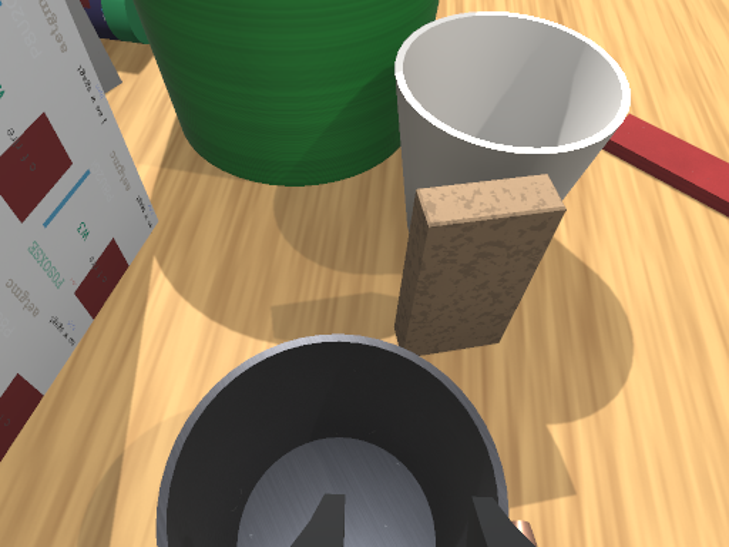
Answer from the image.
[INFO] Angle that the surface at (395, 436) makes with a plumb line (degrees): 9°
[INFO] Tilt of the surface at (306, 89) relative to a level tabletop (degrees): 87°
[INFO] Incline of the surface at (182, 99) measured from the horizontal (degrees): 86°
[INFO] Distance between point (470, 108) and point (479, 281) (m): 0.11m
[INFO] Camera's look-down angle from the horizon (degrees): 55°
